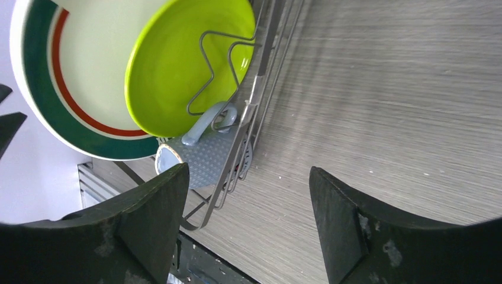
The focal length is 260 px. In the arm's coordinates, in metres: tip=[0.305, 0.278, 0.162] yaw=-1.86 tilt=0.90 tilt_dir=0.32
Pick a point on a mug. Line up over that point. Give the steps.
Mug: pixel (199, 149)
Spot straight below the gripper: (332, 138)
Gap right in the picture ≈ -0.094 m
Gap up in the picture ≈ -0.007 m
Picture right, in the arm's axes = (cos(yaw), sin(yaw)) = (cos(-1.86), sin(-1.86)) = (-0.285, -0.958)
Picture up, in the arm's axes = (-sin(yaw), cos(yaw)) = (0.958, -0.285)
Move = gap right * picture right + gap up * picture up = -0.094 * (-0.285, -0.958) + (-0.007) * (0.958, -0.285) = (0.020, 0.092) m
New position = tip + move = (0.305, 0.278) + (0.020, 0.092) = (0.325, 0.370) m
Length of the move = sqrt(0.020^2 + 0.092^2) = 0.094 m
Lined up before the move (within 0.02 m)? 0.094 >= 0.02, so no
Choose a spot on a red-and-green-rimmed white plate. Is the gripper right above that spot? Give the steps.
Red-and-green-rimmed white plate: pixel (72, 47)
Spot straight below the gripper: (332, 138)
Gap right in the picture ≈ -0.132 m
Gap up in the picture ≈ 0.078 m
Picture right, in the arm's axes = (cos(yaw), sin(yaw)) = (cos(-1.86), sin(-1.86)) = (-0.285, -0.958)
Picture up, in the arm's axes = (-sin(yaw), cos(yaw)) = (0.958, -0.285)
Move = gap right * picture right + gap up * picture up = -0.132 * (-0.285, -0.958) + 0.078 * (0.958, -0.285) = (0.112, 0.104) m
New position = tip + move = (0.305, 0.278) + (0.112, 0.104) = (0.417, 0.382) m
Length of the move = sqrt(0.112^2 + 0.104^2) = 0.153 m
Lined up (within 0.02 m)? 0.153 >= 0.02, so no
